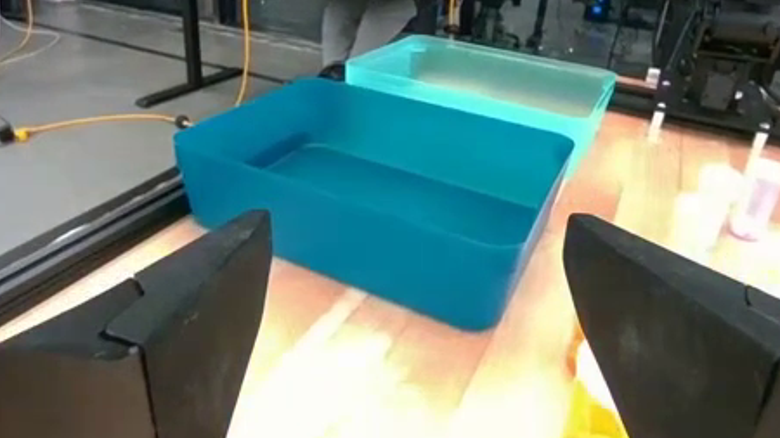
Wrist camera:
Robot, how far are your fingertips from the teal bin at x=403, y=184?
around 0.385 m
